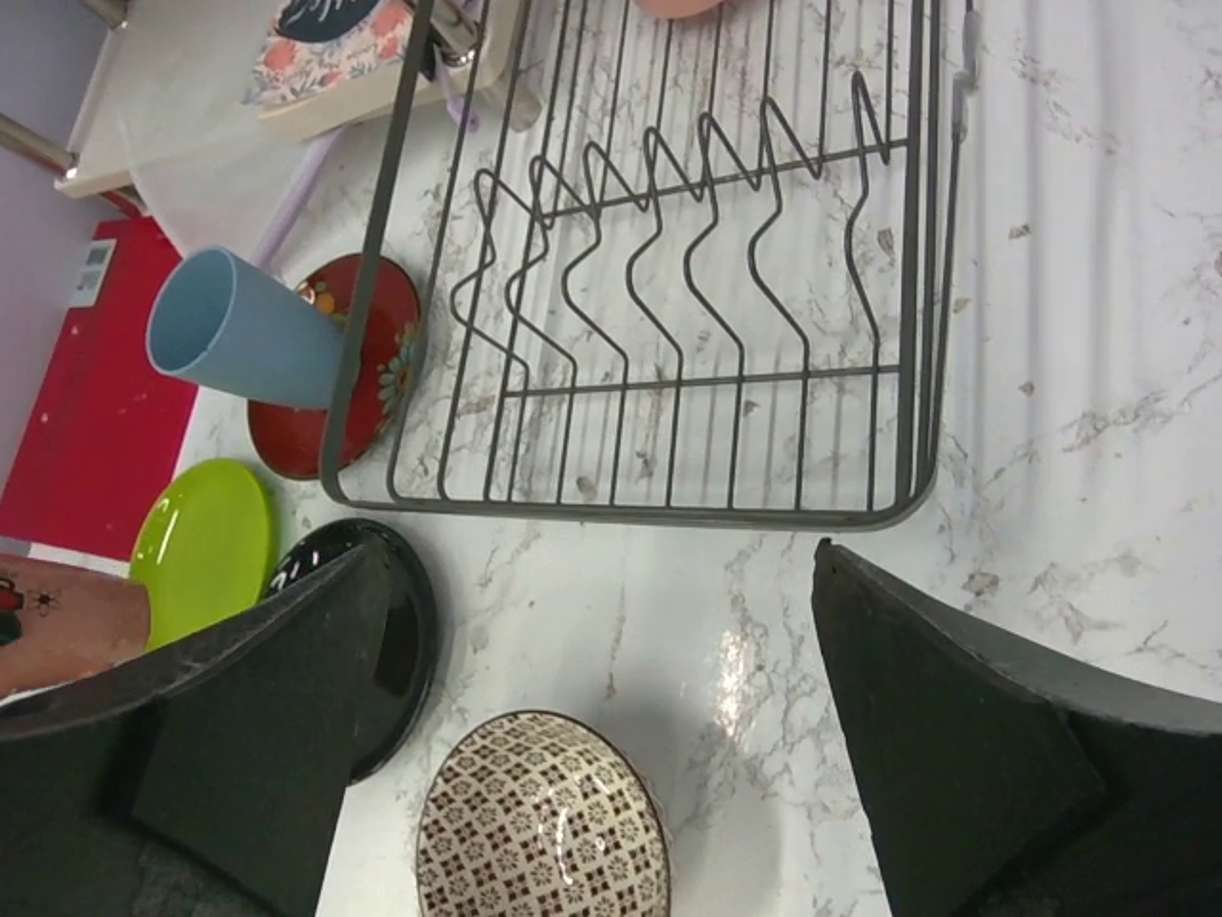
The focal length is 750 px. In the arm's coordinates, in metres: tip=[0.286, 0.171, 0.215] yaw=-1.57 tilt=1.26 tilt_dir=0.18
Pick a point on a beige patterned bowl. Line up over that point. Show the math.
Beige patterned bowl: pixel (541, 822)
Going straight down, the gripper lands at: (830, 648)
Offset right in the image: about -0.123 m
Offset up in the image: about -0.071 m
Image right, in the arm's axes = (cos(yaw), sin(yaw)) = (cos(-1.57), sin(-1.57)) = (0.001, -1.000)
Image up, in the arm's axes = (-sin(yaw), cos(yaw)) = (1.000, 0.001)
Move = offset right * image right + offset up * image up = -0.123 * (0.001, -1.000) + (-0.071) * (1.000, 0.001) = (-0.071, 0.123) m
Target = tip + move = (0.286, 0.171) + (-0.071, 0.123) = (0.215, 0.294) m
Length of the move = sqrt((-0.071)^2 + 0.123^2) = 0.142 m
Already lined up (within 0.02 m)? 0.142 >= 0.02, so no
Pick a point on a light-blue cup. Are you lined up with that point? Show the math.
Light-blue cup: pixel (231, 329)
Going straight down, the gripper lands at: (830, 648)
Offset right in the image: about -0.271 m
Offset up in the image: about 0.168 m
Image right, in the arm's axes = (cos(yaw), sin(yaw)) = (cos(-1.57), sin(-1.57)) = (0.001, -1.000)
Image up, in the arm's axes = (-sin(yaw), cos(yaw)) = (1.000, 0.001)
Move = offset right * image right + offset up * image up = -0.271 * (0.001, -1.000) + 0.168 * (1.000, 0.001) = (0.168, 0.271) m
Target = tip + move = (0.286, 0.171) + (0.168, 0.271) = (0.454, 0.442) m
Length of the move = sqrt(0.168^2 + 0.271^2) = 0.319 m
Lined up (within 0.02 m)? 0.319 >= 0.02, so no
